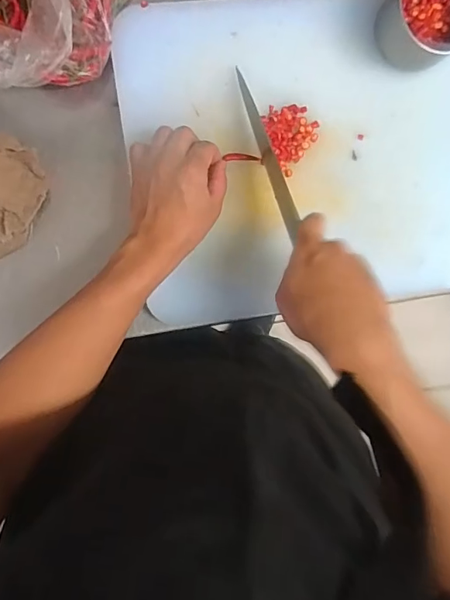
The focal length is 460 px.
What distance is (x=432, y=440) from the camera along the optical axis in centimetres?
33.6

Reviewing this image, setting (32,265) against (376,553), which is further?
(32,265)

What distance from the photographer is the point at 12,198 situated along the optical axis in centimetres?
47.2

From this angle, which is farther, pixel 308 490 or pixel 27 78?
pixel 27 78

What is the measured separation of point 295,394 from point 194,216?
188 mm

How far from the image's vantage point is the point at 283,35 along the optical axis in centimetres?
47.9

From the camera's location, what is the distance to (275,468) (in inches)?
10.88

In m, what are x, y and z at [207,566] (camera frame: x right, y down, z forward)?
(-0.007, 0.112, 0.201)

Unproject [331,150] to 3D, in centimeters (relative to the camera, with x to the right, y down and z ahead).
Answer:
(12.0, -16.9, 50.6)

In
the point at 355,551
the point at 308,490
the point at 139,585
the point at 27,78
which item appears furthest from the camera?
the point at 27,78

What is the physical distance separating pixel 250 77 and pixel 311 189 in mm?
138

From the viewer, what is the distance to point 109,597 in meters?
0.180

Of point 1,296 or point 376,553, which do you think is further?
point 1,296

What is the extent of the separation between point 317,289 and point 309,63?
0.900 feet

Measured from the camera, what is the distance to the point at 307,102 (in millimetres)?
492

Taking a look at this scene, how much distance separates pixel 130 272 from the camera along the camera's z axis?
415 millimetres

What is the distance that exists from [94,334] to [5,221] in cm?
18.7

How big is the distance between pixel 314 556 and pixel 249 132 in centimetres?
40.7

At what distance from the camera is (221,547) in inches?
8.28

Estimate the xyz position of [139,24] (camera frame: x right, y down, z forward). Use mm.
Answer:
(-89, -288, 459)

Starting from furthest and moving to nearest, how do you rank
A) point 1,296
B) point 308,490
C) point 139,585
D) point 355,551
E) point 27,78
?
point 1,296
point 27,78
point 308,490
point 355,551
point 139,585

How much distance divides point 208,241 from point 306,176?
0.132 m

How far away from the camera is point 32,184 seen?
0.485 m
